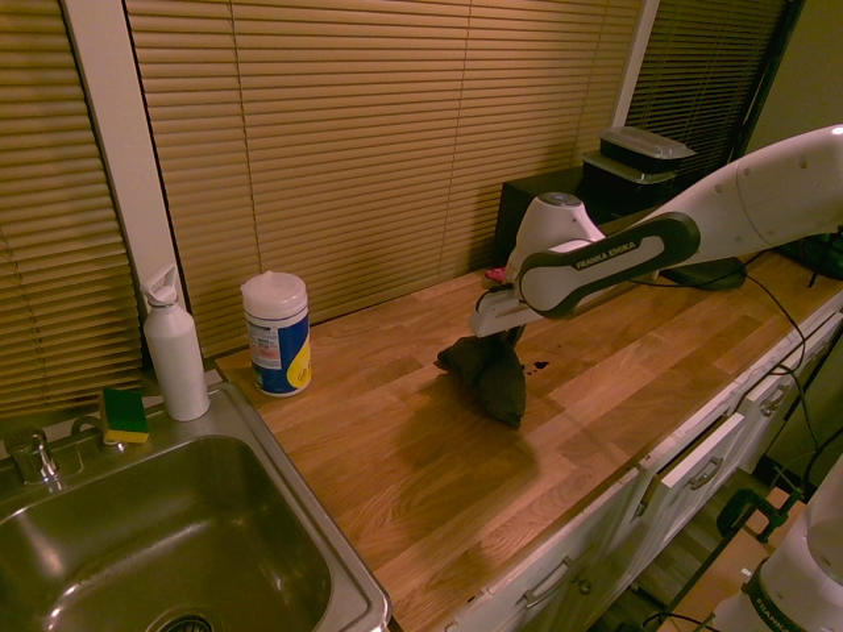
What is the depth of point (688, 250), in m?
0.602
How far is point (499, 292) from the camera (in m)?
0.880
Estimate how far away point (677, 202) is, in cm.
61.7
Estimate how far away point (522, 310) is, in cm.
92.3
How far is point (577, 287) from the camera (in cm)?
69.8
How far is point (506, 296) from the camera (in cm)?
88.6
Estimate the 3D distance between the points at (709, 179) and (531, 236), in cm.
26.6
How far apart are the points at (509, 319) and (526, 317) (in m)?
0.045
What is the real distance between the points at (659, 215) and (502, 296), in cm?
31.2
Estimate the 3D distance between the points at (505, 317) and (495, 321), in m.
0.020
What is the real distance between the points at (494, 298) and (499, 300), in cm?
1.0
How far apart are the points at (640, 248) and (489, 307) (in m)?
0.290
